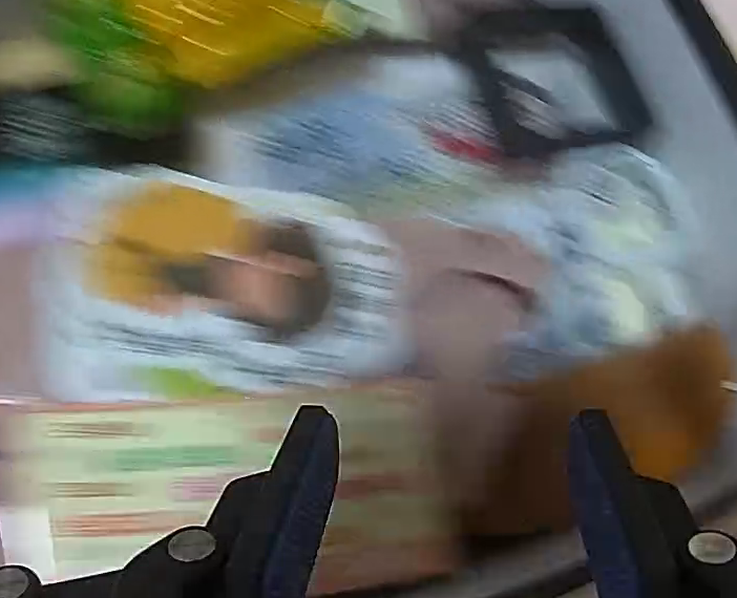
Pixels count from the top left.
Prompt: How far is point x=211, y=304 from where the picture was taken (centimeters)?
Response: 18.4 centimeters

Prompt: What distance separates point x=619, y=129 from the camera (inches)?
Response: 9.0 inches

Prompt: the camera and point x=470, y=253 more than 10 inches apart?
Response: no

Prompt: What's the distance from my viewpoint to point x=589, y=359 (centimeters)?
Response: 19.8 centimeters

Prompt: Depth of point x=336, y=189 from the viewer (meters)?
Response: 0.208 meters

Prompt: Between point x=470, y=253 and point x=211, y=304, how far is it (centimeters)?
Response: 8.3 centimeters

